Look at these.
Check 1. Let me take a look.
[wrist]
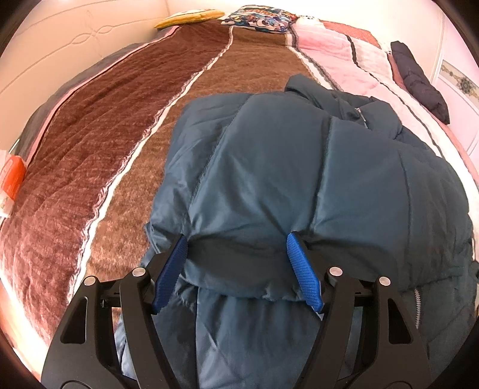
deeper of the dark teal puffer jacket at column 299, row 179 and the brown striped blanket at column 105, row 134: brown striped blanket
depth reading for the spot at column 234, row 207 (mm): 116
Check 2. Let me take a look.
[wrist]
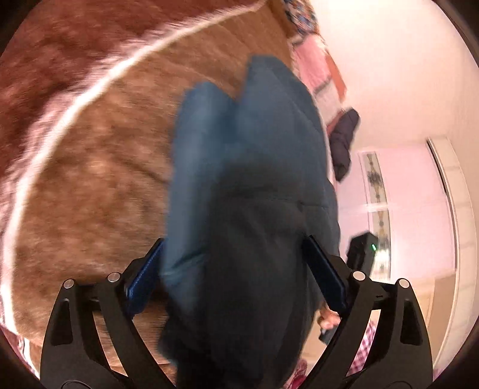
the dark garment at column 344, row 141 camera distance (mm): 1263
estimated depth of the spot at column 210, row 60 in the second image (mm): 142
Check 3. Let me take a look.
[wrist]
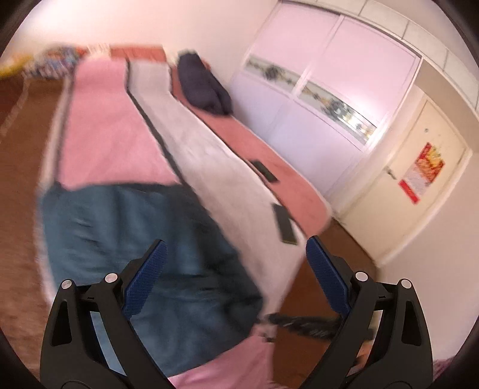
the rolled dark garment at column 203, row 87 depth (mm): 1095
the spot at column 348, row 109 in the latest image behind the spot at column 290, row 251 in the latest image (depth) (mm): 752
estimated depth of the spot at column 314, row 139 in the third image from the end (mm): 134
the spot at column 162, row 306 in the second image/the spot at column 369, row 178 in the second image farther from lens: spot at column 369, row 178 in the second image
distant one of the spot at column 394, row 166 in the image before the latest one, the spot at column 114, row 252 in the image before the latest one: spot at column 394, row 166 in the image before the latest one
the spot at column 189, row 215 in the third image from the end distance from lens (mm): 119
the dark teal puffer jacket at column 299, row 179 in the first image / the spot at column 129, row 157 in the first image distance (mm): 218
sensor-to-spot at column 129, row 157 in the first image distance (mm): 219
